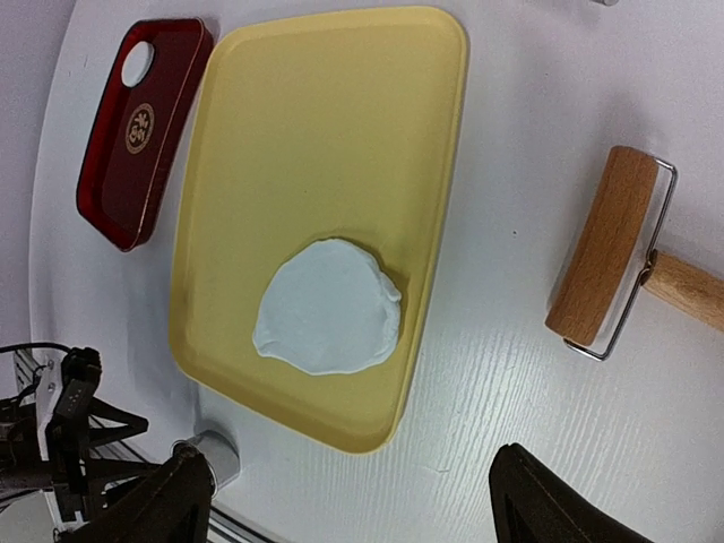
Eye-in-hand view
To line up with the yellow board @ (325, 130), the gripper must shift left.
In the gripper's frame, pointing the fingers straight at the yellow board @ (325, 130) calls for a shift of 2 centimeters left and 6 centimeters up.
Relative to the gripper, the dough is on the left.
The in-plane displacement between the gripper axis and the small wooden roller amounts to 13 centimeters right and 3 centimeters up.
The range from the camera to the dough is 26 centimeters.
